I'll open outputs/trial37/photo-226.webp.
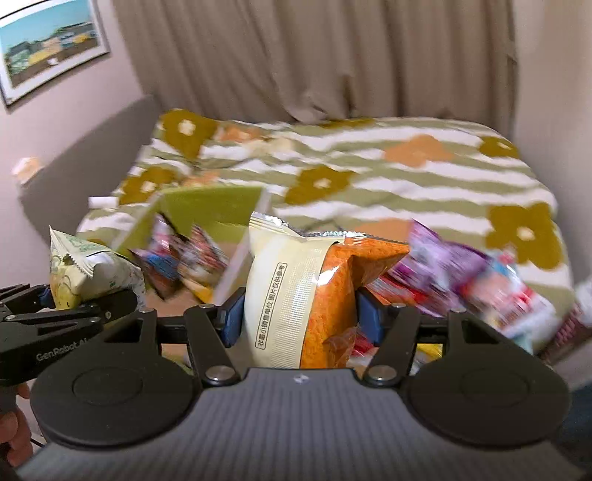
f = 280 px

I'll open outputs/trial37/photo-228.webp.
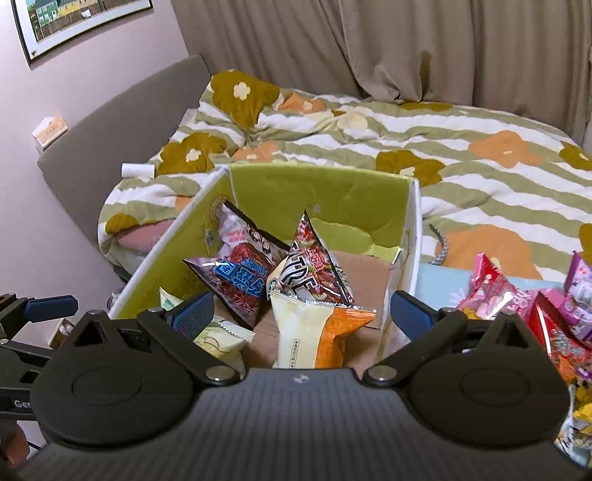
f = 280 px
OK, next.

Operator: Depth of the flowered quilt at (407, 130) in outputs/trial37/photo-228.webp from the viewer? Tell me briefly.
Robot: Somewhere near 0.911 meters.
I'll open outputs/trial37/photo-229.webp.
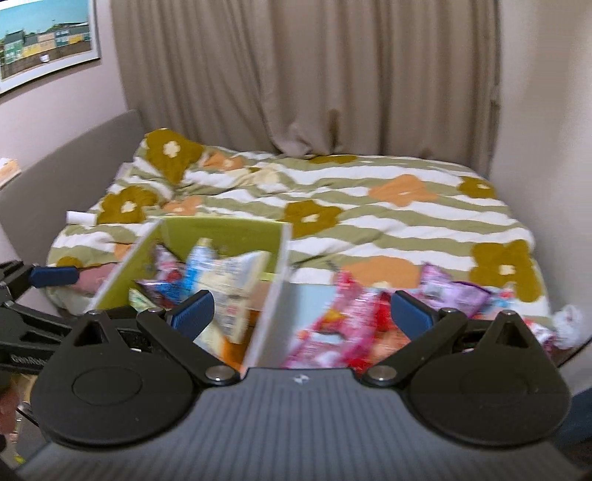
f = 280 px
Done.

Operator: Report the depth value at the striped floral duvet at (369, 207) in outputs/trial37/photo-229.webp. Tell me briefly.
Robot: 0.956 meters or so.
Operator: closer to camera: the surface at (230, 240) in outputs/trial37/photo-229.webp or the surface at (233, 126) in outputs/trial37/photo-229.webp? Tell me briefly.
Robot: The surface at (230, 240) in outputs/trial37/photo-229.webp is the nearer one.
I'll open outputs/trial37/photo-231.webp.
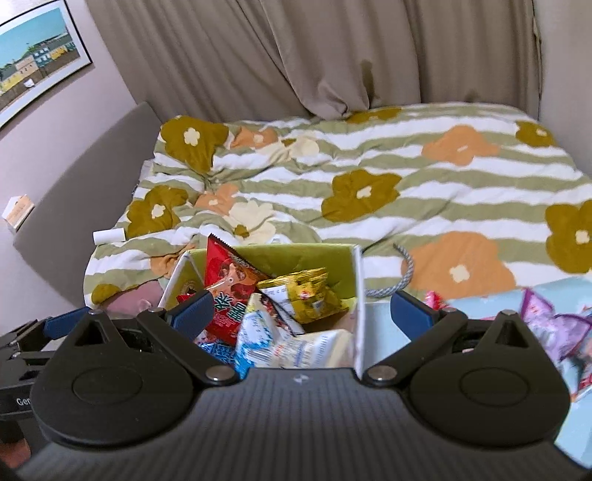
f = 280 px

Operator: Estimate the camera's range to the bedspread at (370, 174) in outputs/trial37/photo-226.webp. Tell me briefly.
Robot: Maybe 0.895 meters.
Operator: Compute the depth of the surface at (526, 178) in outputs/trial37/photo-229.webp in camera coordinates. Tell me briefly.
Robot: It's 0.899 meters away.
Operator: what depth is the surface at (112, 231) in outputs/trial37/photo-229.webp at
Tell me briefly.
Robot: The camera is 0.811 meters from the surface at (112, 231) in outputs/trial37/photo-229.webp.
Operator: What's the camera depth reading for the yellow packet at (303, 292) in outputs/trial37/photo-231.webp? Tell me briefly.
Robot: Somewhere near 0.307 meters.
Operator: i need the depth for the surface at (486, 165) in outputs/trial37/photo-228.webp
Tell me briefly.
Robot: I'd say 0.673 meters.
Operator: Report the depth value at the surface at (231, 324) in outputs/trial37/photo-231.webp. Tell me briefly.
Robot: Roughly 0.295 meters.
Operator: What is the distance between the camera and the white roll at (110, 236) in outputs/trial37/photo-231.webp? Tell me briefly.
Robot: 0.846 meters from the camera.
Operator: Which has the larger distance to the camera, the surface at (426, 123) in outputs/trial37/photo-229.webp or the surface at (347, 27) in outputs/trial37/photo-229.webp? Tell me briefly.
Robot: The surface at (426, 123) in outputs/trial37/photo-229.webp is farther.
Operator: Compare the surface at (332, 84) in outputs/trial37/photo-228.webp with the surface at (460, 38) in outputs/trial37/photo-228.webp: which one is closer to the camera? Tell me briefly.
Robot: The surface at (460, 38) in outputs/trial37/photo-228.webp, I think.
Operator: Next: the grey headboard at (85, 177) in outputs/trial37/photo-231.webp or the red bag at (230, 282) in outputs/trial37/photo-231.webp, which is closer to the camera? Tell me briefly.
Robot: Looks like the red bag.
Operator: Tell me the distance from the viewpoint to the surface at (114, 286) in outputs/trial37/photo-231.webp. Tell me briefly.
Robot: Around 0.720 meters.
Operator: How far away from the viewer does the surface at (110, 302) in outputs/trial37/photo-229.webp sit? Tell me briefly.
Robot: The surface at (110, 302) in outputs/trial37/photo-229.webp sits about 0.327 meters away.
